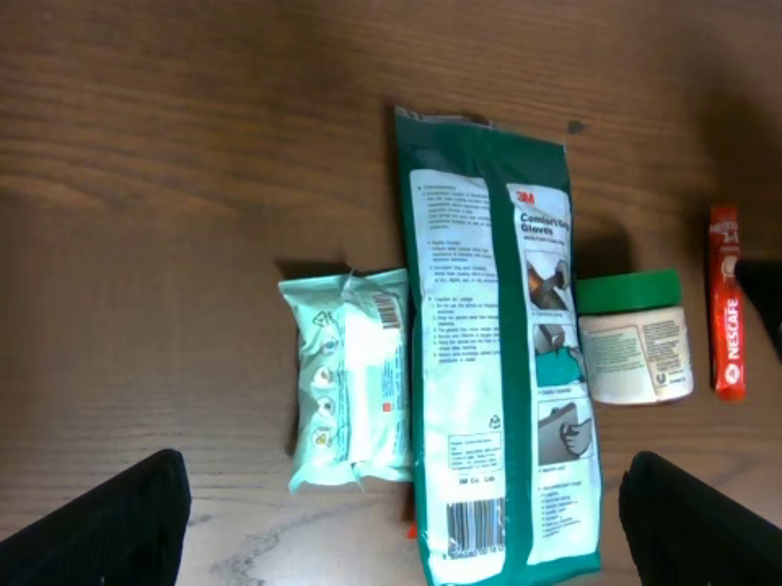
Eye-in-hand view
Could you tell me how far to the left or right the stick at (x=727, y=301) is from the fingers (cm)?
Seen from the wrist camera, the stick at (x=727, y=301) is offset from the fingertips by 24.8 cm right.

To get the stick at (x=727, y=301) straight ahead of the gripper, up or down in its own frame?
To aim directly at the stick at (x=727, y=301), the end effector must shift, in its own frame, down.

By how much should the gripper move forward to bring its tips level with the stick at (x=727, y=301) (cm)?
Only counting the approach direction, the stick at (x=727, y=301) is forward of the fingertip plane by 28.7 cm.

